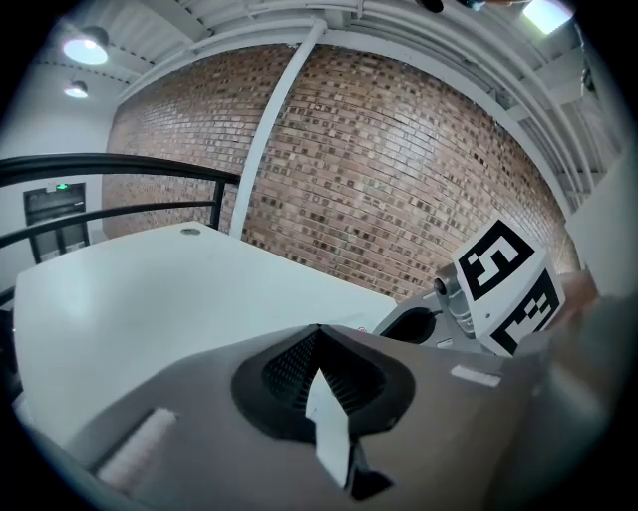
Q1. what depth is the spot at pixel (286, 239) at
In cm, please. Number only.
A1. 115.1

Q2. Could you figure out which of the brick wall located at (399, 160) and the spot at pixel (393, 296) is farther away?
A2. spot at pixel (393, 296)

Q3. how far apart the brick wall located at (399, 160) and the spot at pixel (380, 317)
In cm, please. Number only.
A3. 104.1

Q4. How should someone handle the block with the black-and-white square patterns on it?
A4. Hold it by its edges or unprinted parts so the patterns stay clean and uncovered.

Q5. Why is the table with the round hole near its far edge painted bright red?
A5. The table isn't red; its top is white.

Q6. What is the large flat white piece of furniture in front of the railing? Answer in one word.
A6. Table

